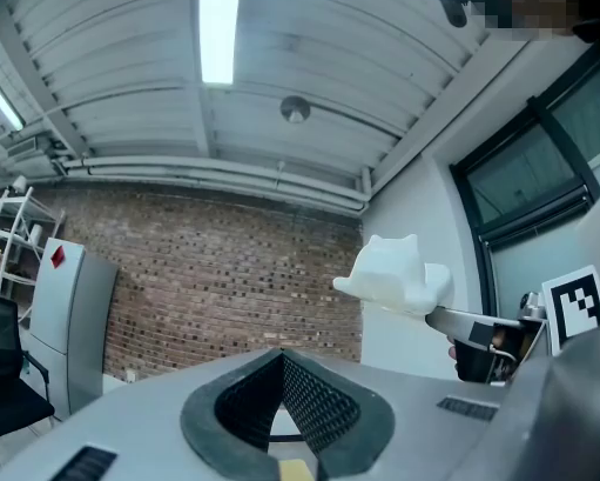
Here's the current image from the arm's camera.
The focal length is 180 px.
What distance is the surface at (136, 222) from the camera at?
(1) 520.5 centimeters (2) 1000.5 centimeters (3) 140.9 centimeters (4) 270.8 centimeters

3

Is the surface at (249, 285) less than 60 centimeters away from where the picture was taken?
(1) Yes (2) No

2

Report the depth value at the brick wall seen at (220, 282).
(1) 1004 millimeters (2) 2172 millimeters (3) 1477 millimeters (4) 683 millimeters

3

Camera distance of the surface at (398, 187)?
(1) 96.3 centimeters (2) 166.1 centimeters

2

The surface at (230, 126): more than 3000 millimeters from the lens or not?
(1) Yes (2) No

2

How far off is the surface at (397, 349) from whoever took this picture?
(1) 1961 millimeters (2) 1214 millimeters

2

